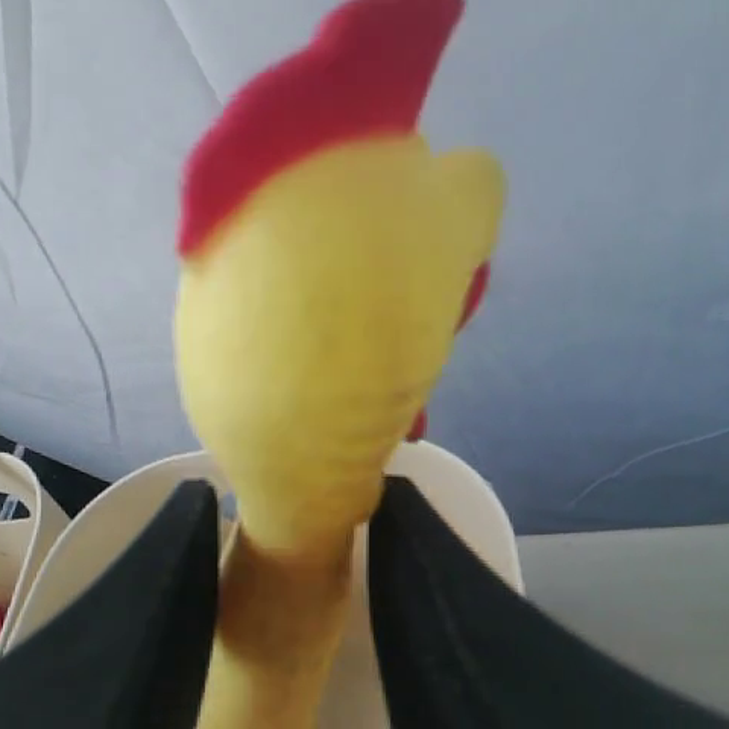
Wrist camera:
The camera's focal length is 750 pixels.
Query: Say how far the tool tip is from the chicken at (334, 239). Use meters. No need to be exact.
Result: Roughly 0.06 meters.
